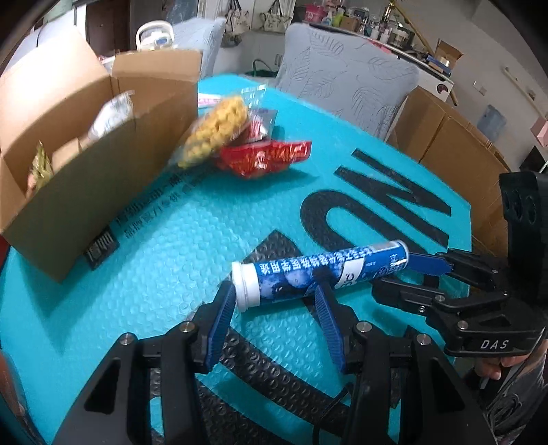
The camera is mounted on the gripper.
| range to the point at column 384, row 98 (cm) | 45.1 |
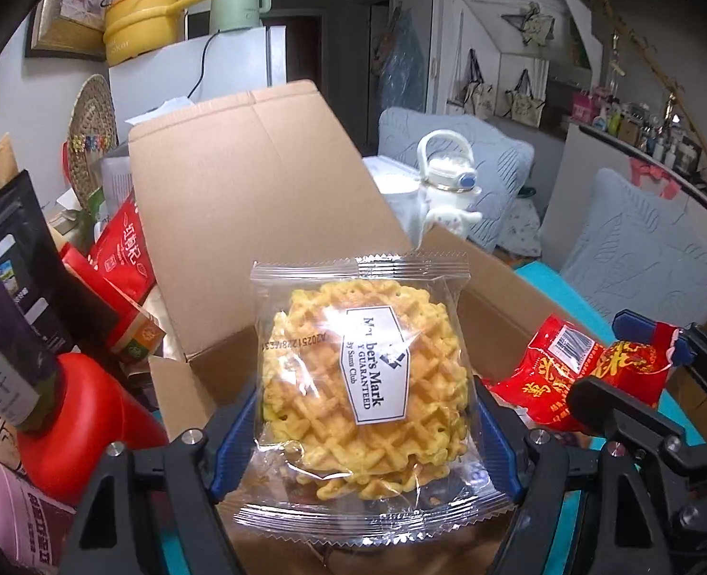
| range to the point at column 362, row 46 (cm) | 213.9 |
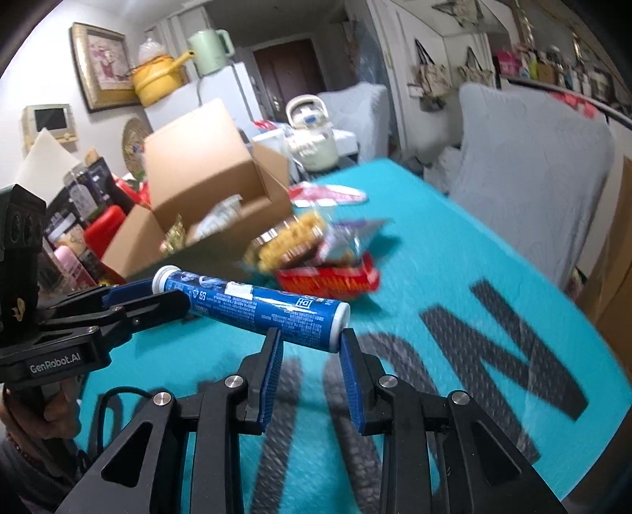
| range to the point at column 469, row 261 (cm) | 22.3 |
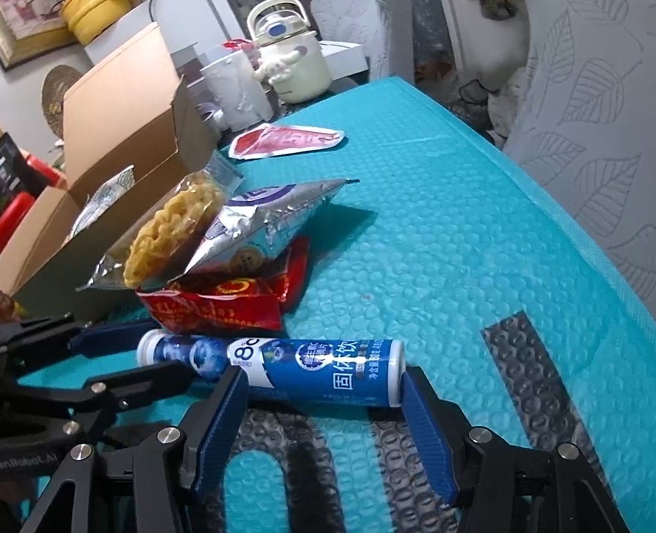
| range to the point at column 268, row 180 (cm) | 29.9 |
